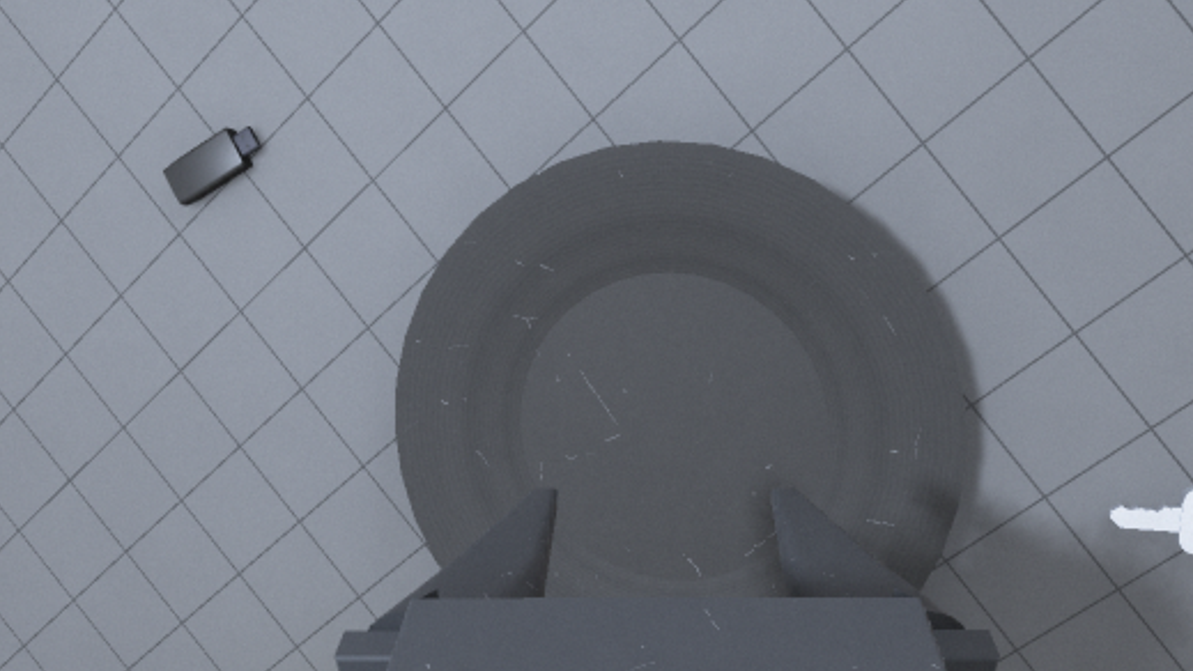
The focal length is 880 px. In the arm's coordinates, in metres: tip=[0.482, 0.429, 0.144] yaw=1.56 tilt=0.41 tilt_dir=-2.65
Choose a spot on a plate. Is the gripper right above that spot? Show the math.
Plate: at (679, 375)
Where the gripper would land: (729, 400)
Offset right in the image: about -0.017 m
Offset up in the image: about 0.008 m
Image right, in the arm's axes = (cos(yaw), sin(yaw)) = (cos(1.56), sin(1.56)) = (0.011, 1.000)
Image up, in the arm's axes = (-sin(yaw), cos(yaw)) = (-1.000, 0.011)
Move = offset right * image right + offset up * image up = -0.017 * (0.011, 1.000) + 0.008 * (-1.000, 0.011) = (-0.008, -0.017) m
New position = tip + move = (0.482, 0.429) + (-0.008, -0.017) = (0.474, 0.412) m
Distance to move = sqrt((-0.008)^2 + (-0.017)^2) = 0.019 m
Lined up (within 0.02 m)? 0.019 < 0.02, so yes
